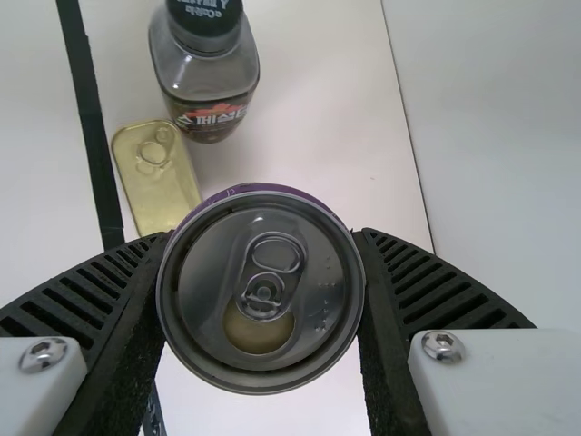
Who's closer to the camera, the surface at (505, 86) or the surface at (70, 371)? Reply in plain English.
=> Looks like the surface at (70, 371).
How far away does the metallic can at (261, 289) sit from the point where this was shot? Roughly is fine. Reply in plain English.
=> The camera is 9 cm from the metallic can at (261, 289).
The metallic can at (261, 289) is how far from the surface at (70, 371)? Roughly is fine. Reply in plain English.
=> About 5 cm, straight-line.
